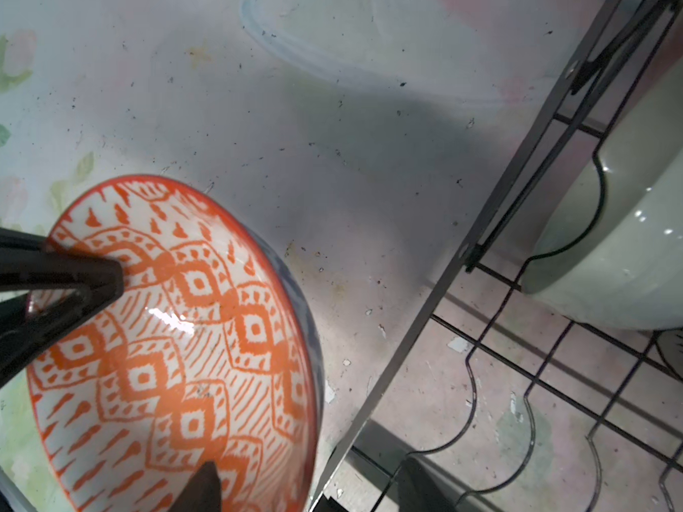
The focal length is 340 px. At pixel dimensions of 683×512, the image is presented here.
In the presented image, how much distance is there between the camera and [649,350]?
212 mm

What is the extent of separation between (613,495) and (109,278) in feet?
0.932

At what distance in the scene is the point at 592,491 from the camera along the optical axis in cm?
20.8

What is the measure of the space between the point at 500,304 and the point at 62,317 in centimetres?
23.3

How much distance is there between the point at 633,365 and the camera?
0.214 metres

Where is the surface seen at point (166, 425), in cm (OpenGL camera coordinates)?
(-7.6, -6.9, -13.7)

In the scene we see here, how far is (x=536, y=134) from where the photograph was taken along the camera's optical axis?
0.245m

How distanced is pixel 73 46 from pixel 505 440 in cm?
46.3

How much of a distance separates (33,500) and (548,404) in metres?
0.403

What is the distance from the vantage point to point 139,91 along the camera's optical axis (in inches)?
11.41

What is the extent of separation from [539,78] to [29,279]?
0.297m

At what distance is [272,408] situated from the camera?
4.91 inches

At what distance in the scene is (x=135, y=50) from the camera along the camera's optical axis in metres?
0.295

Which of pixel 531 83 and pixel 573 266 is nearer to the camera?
pixel 573 266

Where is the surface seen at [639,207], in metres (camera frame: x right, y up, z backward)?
(0.096, 0.014, -0.126)

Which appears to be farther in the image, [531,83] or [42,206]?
[42,206]

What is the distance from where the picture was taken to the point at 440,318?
0.234 m

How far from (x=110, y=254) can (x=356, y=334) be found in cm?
16.1

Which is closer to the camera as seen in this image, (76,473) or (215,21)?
(76,473)

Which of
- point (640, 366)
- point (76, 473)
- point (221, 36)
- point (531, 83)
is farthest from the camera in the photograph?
point (221, 36)

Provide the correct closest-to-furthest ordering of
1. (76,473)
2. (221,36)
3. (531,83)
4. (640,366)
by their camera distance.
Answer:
(76,473)
(640,366)
(531,83)
(221,36)

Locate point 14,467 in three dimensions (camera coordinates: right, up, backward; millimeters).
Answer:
(-287, -173, -257)

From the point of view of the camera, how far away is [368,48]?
0.268 m
